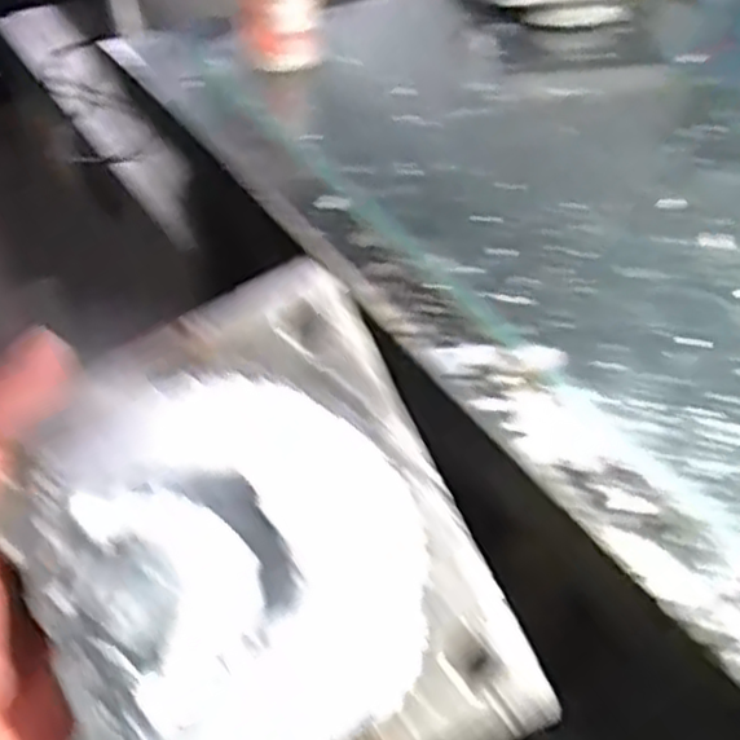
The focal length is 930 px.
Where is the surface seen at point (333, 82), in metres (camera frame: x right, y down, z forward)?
(-0.021, -0.160, 0.514)

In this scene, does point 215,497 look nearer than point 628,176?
Yes

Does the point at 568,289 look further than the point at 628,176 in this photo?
No

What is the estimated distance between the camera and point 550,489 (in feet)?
1.042

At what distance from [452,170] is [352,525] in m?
0.261

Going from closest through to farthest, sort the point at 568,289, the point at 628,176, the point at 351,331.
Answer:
1. the point at 351,331
2. the point at 568,289
3. the point at 628,176

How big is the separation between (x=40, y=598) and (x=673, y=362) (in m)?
0.241

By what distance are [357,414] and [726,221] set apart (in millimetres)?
246

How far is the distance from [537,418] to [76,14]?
0.907m

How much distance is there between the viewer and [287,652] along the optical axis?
0.235 meters

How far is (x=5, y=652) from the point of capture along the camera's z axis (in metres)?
0.243

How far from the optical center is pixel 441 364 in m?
0.353

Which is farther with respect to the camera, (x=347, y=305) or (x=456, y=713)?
(x=347, y=305)

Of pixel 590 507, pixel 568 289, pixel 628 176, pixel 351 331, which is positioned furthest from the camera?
pixel 628 176

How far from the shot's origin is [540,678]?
0.229 metres

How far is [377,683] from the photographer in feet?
0.750

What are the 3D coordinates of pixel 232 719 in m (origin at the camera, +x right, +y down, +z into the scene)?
(-0.034, 0.087, 0.229)

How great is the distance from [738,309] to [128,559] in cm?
26.4

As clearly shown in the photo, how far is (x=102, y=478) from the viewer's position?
0.808ft

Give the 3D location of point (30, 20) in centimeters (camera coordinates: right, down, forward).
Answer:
(-37.3, -38.5, 99.5)

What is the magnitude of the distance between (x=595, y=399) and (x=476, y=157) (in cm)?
17.3

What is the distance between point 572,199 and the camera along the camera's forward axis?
1.411 ft

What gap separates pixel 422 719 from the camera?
227 millimetres
